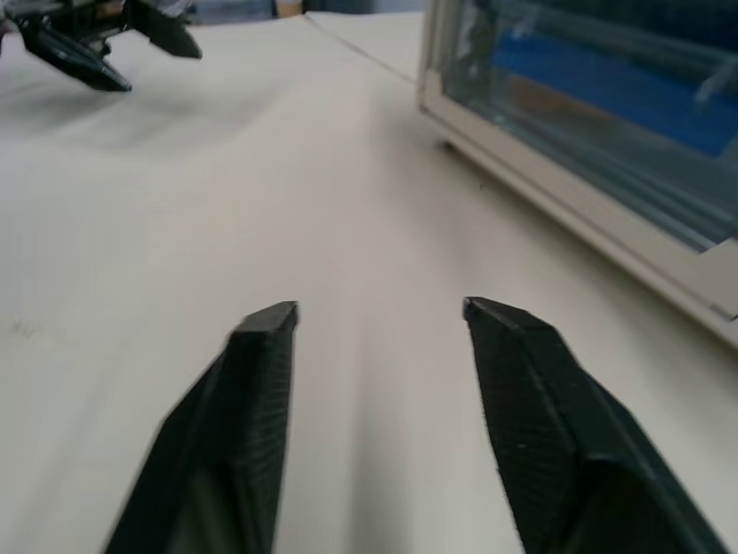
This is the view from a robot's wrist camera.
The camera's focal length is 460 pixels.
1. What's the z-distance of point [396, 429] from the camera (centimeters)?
18.3 centimeters.
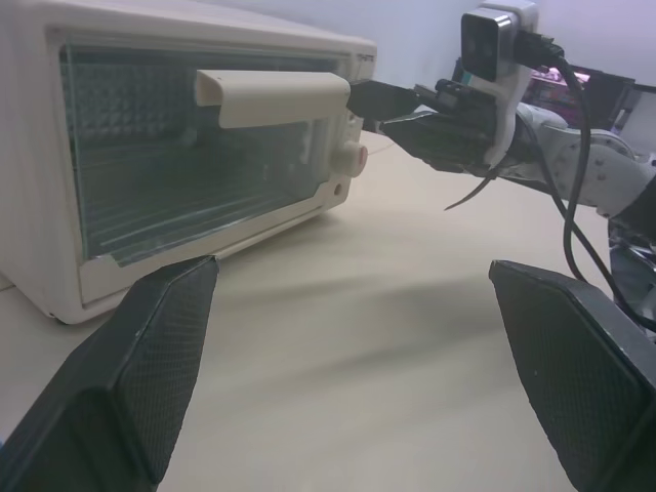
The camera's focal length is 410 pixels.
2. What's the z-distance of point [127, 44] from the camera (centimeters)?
18.8 centimeters.
